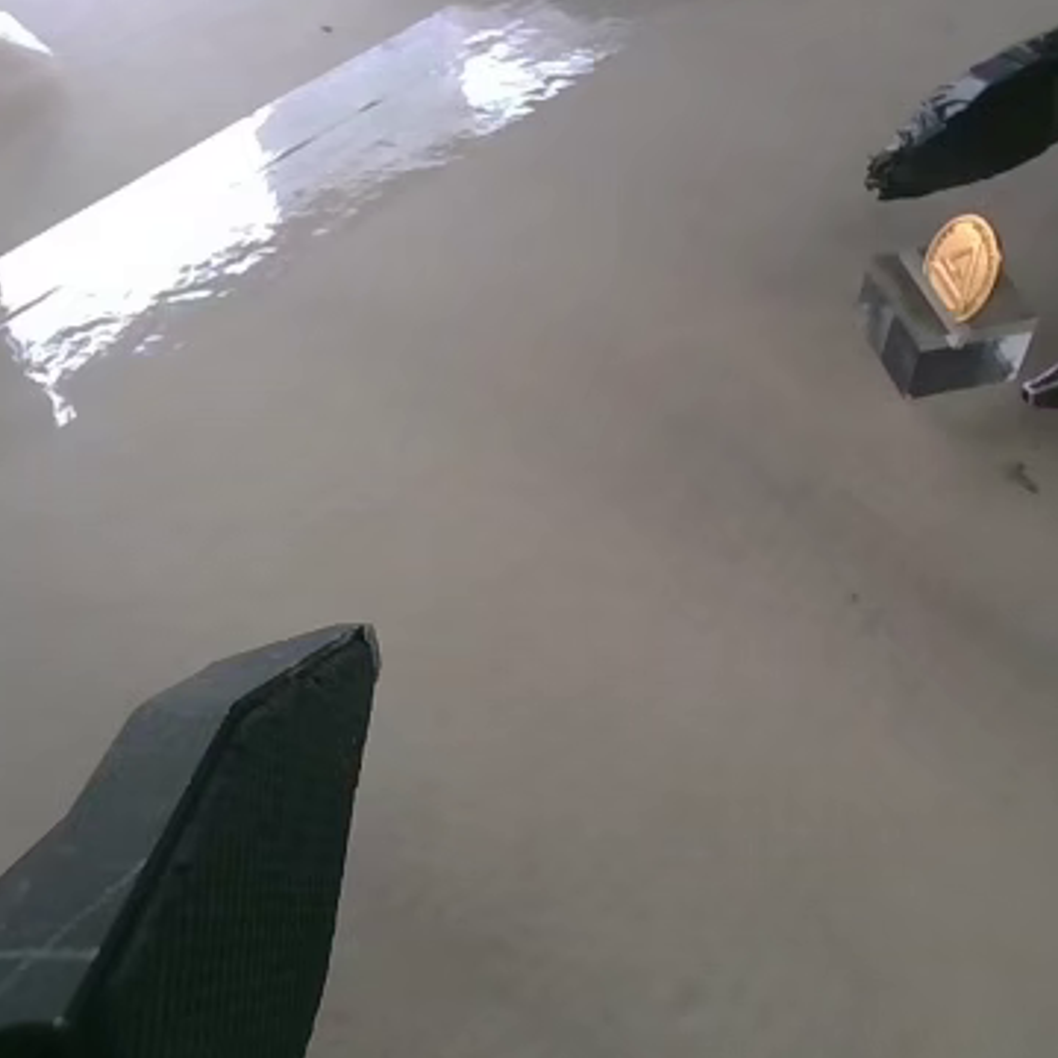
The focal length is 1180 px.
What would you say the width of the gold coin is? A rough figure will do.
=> Approx. 0.02 m
